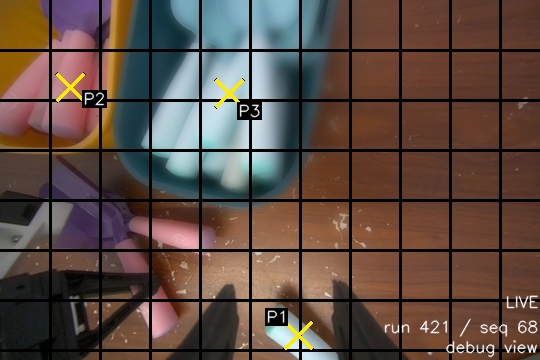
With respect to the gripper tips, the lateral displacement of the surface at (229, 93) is 0.04 meters to the left.
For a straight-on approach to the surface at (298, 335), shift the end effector 0.02 meters to the right and 0.12 meters down.
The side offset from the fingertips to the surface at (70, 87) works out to 0.22 meters to the left.
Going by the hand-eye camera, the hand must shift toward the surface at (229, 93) up.
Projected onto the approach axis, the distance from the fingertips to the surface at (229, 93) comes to 0.13 meters.
